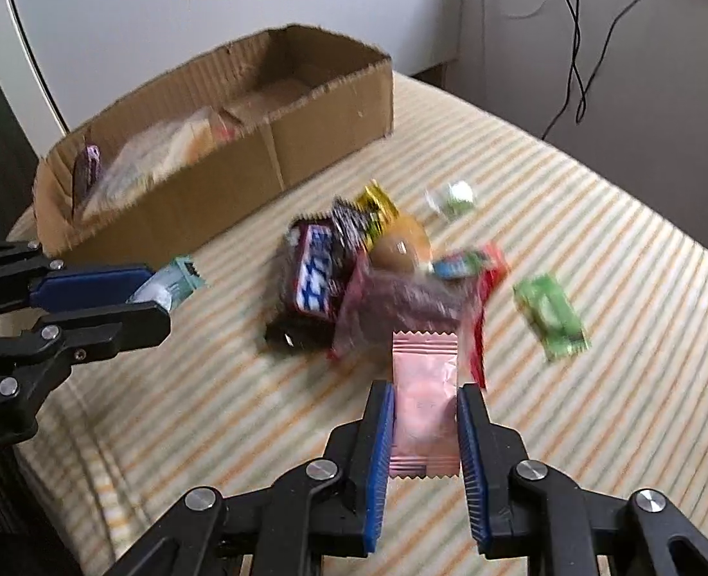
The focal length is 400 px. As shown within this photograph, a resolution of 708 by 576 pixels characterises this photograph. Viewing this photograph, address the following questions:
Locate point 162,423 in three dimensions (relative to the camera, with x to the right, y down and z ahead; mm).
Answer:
(-102, 68, 179)

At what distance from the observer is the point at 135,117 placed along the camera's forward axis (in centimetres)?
29.3

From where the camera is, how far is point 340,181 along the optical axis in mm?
263

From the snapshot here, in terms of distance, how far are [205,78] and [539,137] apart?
0.536 m

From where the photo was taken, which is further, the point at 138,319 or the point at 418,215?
the point at 418,215

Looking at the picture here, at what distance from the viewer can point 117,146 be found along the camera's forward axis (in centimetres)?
29.5

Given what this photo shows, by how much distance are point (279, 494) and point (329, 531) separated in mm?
13

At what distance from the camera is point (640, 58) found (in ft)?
1.173

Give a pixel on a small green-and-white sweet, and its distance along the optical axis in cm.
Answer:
[453,200], 23.6 cm

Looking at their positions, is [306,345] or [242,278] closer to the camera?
[306,345]

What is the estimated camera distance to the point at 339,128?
9.79 inches

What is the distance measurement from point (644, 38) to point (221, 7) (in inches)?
20.68

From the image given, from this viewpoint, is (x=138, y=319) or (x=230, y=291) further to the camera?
(x=230, y=291)

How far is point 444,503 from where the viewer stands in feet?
0.480

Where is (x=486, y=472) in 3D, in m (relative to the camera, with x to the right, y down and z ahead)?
(0.027, 0.040, 0.075)

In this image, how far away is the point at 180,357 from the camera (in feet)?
0.655

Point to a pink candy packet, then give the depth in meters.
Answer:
(424, 403), 0.120 meters

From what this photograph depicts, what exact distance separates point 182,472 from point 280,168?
183 mm

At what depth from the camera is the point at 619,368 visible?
165 millimetres

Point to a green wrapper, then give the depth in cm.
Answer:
(550, 313), 18.5 cm
